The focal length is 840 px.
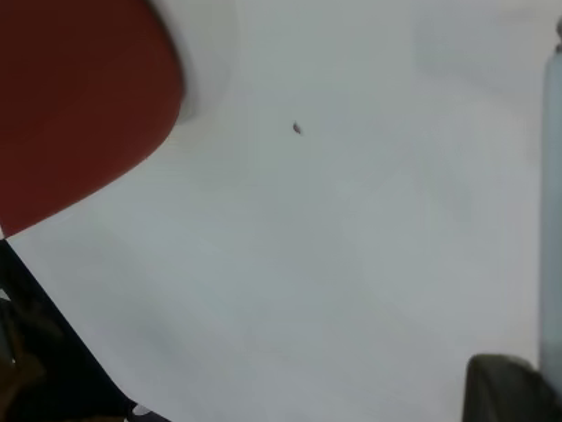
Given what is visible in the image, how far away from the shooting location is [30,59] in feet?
0.891

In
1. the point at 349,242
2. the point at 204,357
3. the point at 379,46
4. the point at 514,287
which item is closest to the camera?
the point at 379,46

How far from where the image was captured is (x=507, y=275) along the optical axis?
244mm

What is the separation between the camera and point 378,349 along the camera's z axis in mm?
341

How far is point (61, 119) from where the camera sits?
0.914 feet

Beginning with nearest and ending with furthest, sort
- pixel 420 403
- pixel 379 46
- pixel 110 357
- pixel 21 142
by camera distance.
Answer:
pixel 379 46 → pixel 21 142 → pixel 420 403 → pixel 110 357

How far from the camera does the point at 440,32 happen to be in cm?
20.2

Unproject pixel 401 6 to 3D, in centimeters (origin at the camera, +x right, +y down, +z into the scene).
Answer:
(2.9, -5.0, 20.6)

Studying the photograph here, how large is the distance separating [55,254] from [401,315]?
1.517 ft

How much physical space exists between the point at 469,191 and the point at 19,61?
14.8 centimetres

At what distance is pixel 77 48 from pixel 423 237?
130 millimetres

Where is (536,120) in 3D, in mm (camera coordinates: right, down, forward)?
(59, -21, 197)

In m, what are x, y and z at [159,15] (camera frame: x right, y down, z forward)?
(-0.044, -0.071, 0.299)

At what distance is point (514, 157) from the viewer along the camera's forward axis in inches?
8.28

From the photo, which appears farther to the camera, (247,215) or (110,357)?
(110,357)

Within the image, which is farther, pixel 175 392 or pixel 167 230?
pixel 175 392

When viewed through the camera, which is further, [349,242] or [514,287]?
[349,242]

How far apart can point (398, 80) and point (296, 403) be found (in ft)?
0.914

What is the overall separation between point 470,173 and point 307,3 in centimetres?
6.4

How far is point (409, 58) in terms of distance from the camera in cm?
21.5

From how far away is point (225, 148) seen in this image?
32.8 cm

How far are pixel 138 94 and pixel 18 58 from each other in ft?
0.145

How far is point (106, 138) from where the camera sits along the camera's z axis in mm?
294
